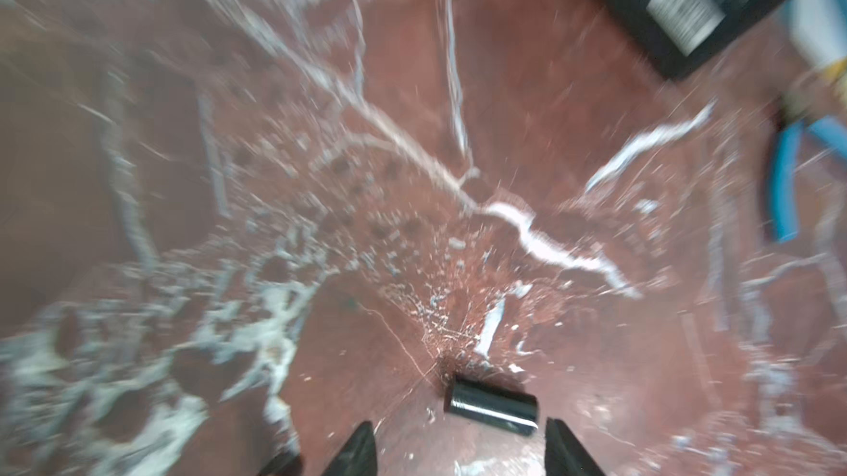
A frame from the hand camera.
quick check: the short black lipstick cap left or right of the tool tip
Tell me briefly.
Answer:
Easy: right.
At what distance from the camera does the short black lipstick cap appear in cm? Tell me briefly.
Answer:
17.3 centimeters.
